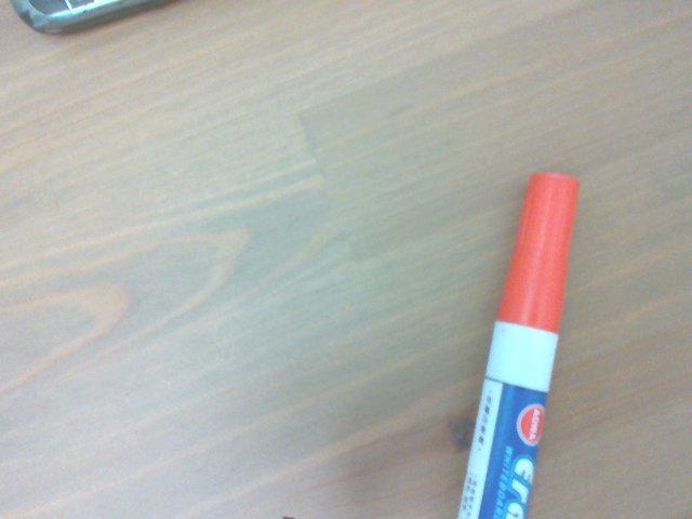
**Question:** depth of the red cap seen at [540, 254]
Report lengths in cm. Use a full sentence.
**Answer:** From the viewpoint of this photo, the red cap seen at [540, 254] is 16.8 centimeters away.

**Question:** Give the depth of the spot at [226, 142] relative to the camera. Report lengths in cm. Use a full sentence.
**Answer:** The spot at [226, 142] has a depth from the camera of 18.9 centimeters.

**Question:** the depth at the spot at [183, 134]? Report lengths in cm. Use a full sentence.
**Answer:** Measured from the camera, the spot at [183, 134] is 18.9 centimeters away.

**Question:** Report the depth value at the spot at [381, 364]. Report lengths in cm. Tell me briefly.
**Answer:** The spot at [381, 364] sits 18.0 centimeters from the camera.

**Question:** Distance of the spot at [71, 295] from the lens? Report lengths in cm. Use a full sentence.
**Answer:** In camera coordinates, the spot at [71, 295] has a depth of 18.5 centimeters.

**Question:** Next, the distance between the spot at [226, 142] and the red cap seen at [540, 254]. Report lengths in cm. Use a full sentence.
**Answer:** The direct distance between the spot at [226, 142] and the red cap seen at [540, 254] works out to 9.2 centimeters.

